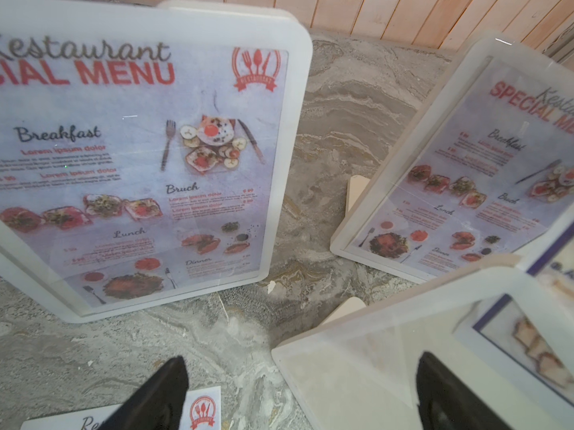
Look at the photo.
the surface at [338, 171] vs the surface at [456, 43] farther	The surface at [456, 43].
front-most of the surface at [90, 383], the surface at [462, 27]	The surface at [90, 383].
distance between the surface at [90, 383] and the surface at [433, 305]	258 millimetres.
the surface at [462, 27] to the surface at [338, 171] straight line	407 millimetres.
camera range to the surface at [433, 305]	110 millimetres.
